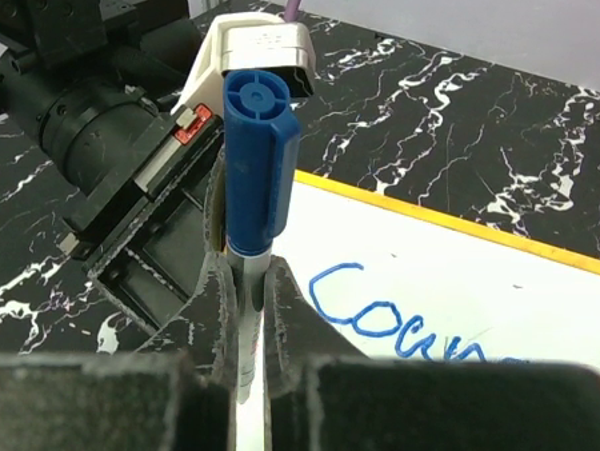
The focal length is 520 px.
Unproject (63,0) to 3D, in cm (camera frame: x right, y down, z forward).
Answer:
(-11.0, -10.4, 23.0)

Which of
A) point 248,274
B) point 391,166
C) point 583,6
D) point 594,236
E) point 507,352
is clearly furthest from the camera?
point 583,6

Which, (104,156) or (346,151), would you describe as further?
(346,151)

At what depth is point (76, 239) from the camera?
0.764ft

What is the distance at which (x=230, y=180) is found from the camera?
0.103 metres

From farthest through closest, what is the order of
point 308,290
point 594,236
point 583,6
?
point 583,6 > point 594,236 > point 308,290

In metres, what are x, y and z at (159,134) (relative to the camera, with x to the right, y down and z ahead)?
(-0.066, -0.043, 0.239)

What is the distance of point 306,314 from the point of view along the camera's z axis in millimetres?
100

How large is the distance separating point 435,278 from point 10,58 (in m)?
0.243

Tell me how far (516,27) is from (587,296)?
0.476m

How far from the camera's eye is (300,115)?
0.556 metres

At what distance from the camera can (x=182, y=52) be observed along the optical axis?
31.4 cm

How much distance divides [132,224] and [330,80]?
1.368 ft

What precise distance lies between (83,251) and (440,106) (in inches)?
17.26

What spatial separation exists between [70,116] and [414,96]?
41.5 centimetres

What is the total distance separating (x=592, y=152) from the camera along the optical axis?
512mm

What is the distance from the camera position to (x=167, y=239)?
254 millimetres

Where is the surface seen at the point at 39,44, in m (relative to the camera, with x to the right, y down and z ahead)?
(-0.121, -0.084, 0.230)

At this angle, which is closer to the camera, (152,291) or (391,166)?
(152,291)

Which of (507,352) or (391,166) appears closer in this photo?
(507,352)

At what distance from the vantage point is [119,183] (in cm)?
23.8

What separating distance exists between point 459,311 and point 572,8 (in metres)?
0.474

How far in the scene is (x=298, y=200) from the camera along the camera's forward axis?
0.848 ft
